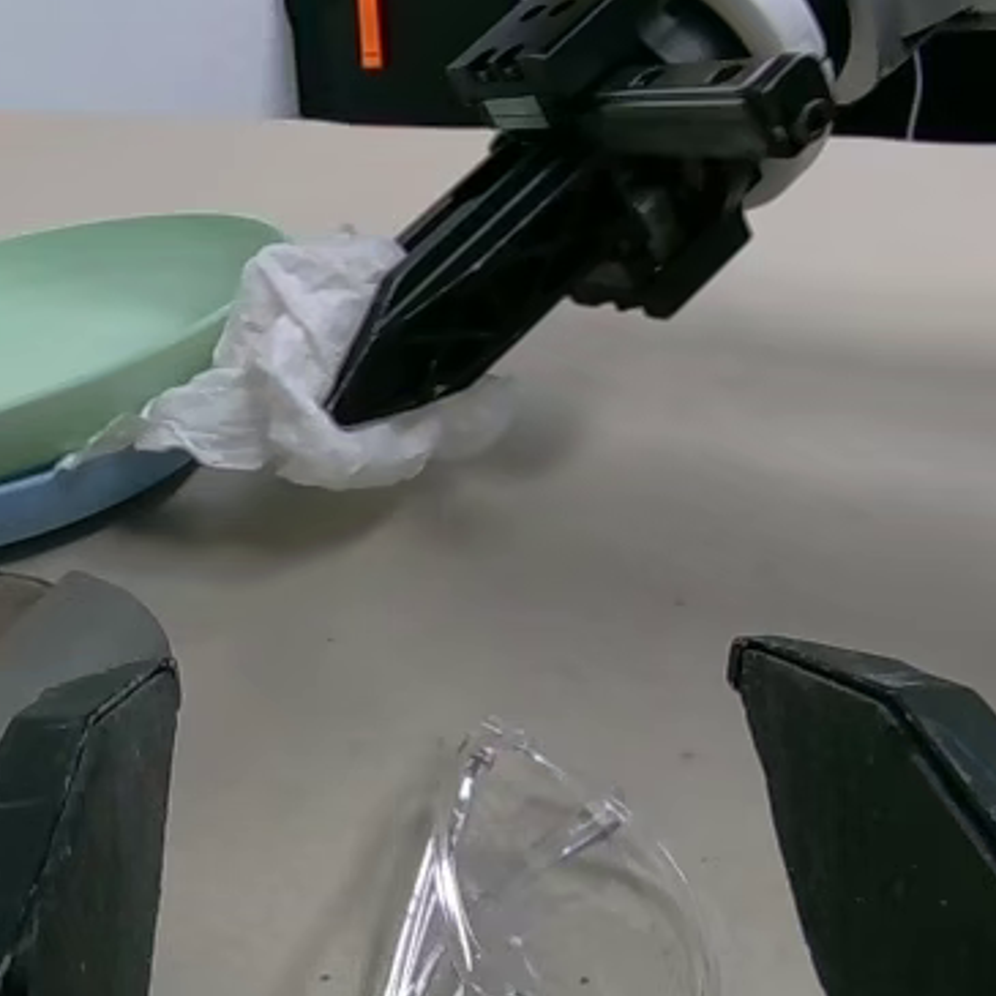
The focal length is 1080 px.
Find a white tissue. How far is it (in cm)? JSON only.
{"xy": [249, 413], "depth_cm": 23.5}
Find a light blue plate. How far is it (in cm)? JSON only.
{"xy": [17, 508], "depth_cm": 25.5}
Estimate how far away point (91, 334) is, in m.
0.367
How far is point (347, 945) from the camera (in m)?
0.163
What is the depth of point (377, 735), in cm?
20.1
